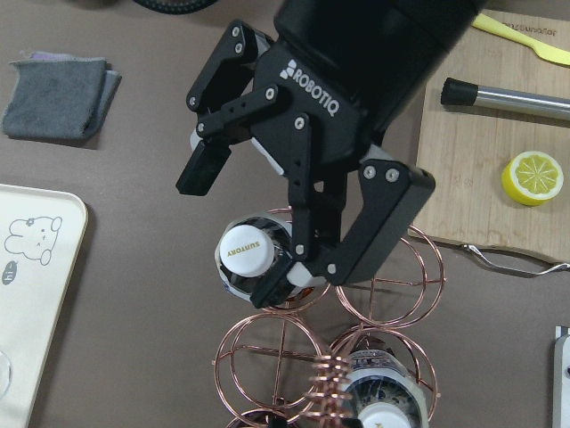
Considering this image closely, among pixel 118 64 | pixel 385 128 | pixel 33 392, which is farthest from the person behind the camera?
pixel 118 64

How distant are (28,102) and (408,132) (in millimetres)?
497

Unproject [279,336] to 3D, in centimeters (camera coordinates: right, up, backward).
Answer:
(-0.7, -13.1, -45.4)

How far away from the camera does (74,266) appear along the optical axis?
1.594ft

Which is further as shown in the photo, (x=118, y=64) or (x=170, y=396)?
(x=118, y=64)

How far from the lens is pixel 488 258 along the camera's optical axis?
0.470 meters

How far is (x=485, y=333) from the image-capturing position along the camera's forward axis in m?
0.447

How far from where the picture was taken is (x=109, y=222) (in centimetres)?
50.1

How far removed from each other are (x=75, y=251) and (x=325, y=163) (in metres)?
0.396

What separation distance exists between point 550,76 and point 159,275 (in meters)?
0.551

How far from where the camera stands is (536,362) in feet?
1.430

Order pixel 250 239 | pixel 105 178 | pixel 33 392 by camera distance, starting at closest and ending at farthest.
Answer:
pixel 250 239, pixel 33 392, pixel 105 178

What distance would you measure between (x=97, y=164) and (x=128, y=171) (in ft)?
0.140

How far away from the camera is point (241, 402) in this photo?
43.5cm

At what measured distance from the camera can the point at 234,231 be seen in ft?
0.847

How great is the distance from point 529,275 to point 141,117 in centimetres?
50.8

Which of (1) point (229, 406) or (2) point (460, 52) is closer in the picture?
(1) point (229, 406)

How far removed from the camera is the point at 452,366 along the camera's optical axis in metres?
0.438

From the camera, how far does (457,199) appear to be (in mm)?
485

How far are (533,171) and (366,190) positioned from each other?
0.386 meters

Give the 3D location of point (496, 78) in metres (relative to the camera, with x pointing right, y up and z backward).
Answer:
(0.273, 0.178, -0.535)

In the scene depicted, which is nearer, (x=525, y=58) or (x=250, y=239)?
(x=250, y=239)

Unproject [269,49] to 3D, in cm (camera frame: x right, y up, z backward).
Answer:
(-0.8, 8.5, -21.1)
